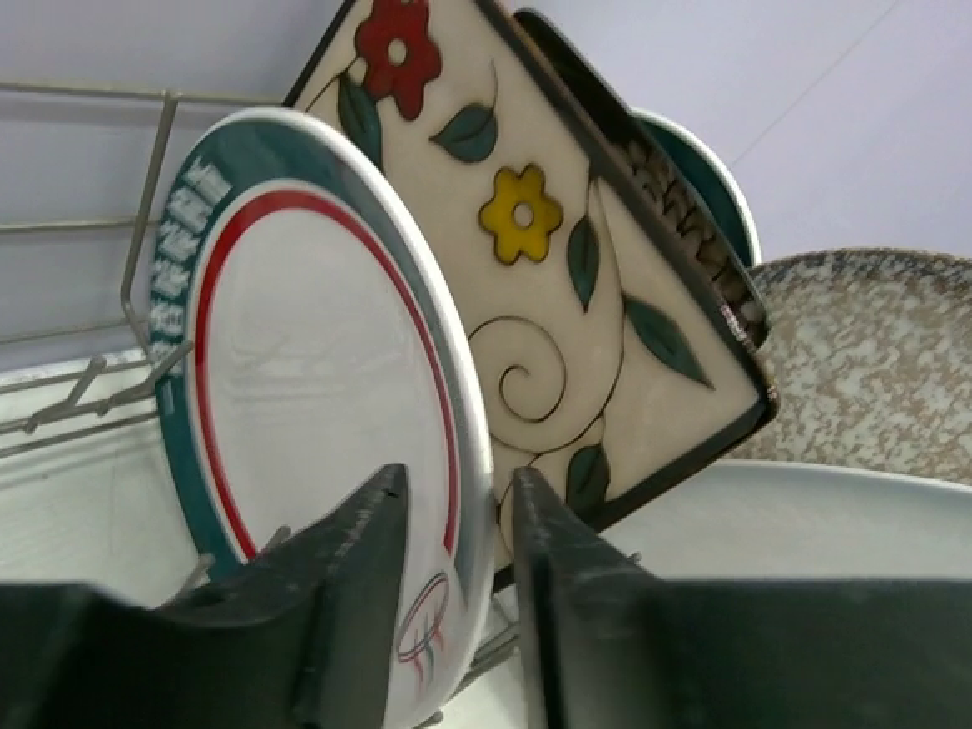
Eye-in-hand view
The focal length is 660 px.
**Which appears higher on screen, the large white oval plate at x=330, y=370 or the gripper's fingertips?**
the large white oval plate at x=330, y=370

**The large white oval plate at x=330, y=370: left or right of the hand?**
left

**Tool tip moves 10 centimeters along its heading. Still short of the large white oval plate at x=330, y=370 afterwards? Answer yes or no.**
no

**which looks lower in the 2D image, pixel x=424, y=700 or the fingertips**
pixel x=424, y=700

